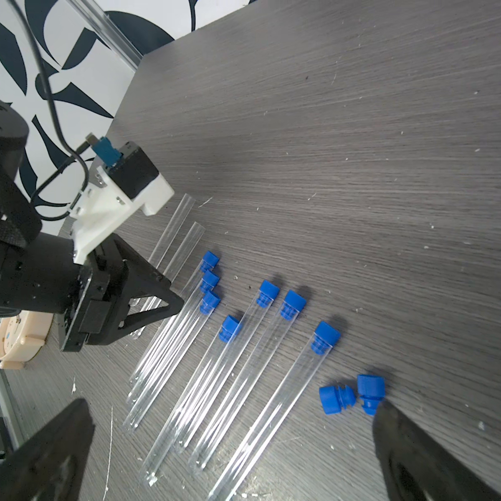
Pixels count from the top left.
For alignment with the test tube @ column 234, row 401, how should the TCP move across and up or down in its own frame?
left: 0.3in, down: 5.0in
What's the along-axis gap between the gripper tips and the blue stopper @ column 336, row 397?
about 2.4in
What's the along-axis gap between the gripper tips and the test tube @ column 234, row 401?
about 3.9in
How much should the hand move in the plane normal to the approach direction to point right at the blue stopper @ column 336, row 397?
right: 2.4in, down: 2.9in
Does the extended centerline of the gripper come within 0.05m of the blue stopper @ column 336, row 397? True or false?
false
